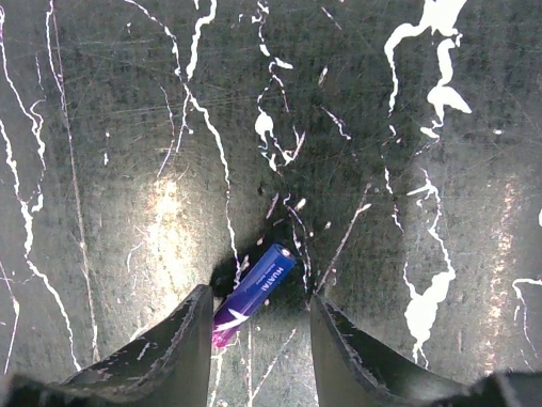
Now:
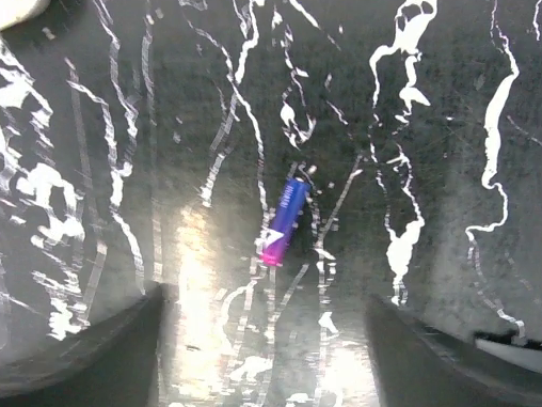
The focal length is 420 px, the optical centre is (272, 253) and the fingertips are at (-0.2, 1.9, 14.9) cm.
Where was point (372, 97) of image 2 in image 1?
[388, 101]
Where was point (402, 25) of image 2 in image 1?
out of view
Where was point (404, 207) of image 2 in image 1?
[430, 254]
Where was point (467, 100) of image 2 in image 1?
[526, 106]
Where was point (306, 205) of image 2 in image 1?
[294, 253]
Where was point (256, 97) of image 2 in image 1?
[217, 100]
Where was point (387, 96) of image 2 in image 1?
[410, 100]
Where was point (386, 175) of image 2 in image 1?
[406, 212]
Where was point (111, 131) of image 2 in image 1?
[8, 148]
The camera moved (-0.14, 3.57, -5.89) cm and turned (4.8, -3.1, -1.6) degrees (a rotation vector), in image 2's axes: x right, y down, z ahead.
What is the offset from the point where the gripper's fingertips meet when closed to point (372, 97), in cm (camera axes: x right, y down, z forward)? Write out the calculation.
Same point in image 1: (388, 101)
Lens distortion: small
Corrected for the turn = (388, 101) rotated by (-4.8, 3.1, 1.6) degrees = (413, 141)
Shift in y = 141 - 97 = 44 px
Pixels from centre = 141 - 253 = -112 px
Depth = (focal length × move down - pixels from centre × move ahead) / shift = (420 × 3.57 - (-112) × (-5.89)) / 44 = (1499.4 - 659.68) / 44 = 839.72 / 44 = 19.1 cm
Right of the camera = (x - centre x) × depth / focal length = (372 - 272) × 19.1 / 420 = 4.5 cm
Down from the camera = (y - centre y) × depth / focal length = (97 - 253) × 19.1 / 420 = -7.1 cm
Offset = (right, down, depth) - fingertips = (4.5, -7.1, 19.1) - (-0.2, 1.9, 14.9) = (4.7, -9.0, 4.2) cm
Is that point where the fingertips would close? no
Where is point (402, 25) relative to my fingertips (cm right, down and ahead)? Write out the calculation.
Same point in image 1: out of view, so can't triangulate
Depth ≈ 18.2 cm
Right of the camera = (x - centre x) × depth / focal length = (402 - 272) × 18.2 / 420 = 5.6 cm
Down from the camera = (y - centre y) × depth / focal length = (25 - 253) × 18.2 / 420 = -9.9 cm
Offset = (right, down, depth) - fingertips = (5.6, -9.9, 18.2) - (-0.2, 1.9, 14.9) = (5.8, -11.8, 3.3) cm
Is that point where the fingertips would close? no
